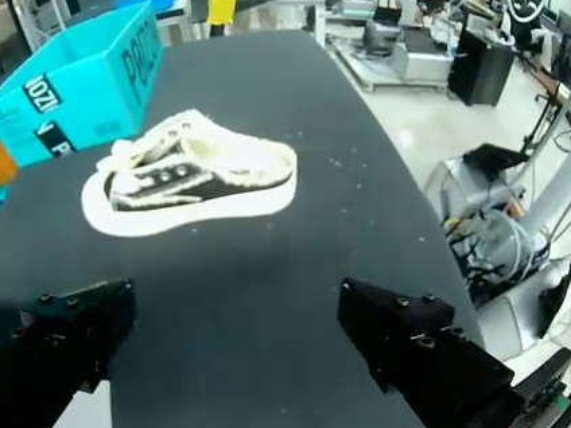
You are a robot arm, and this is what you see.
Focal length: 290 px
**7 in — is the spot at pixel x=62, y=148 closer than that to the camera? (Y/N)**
N.

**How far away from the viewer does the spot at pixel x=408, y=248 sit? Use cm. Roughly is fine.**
30 cm.

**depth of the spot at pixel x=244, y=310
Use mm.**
261 mm.

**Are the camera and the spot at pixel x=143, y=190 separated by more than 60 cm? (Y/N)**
N.

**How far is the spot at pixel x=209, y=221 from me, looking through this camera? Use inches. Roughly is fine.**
13 in.

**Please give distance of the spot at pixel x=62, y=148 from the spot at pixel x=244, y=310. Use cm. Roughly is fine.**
42 cm.

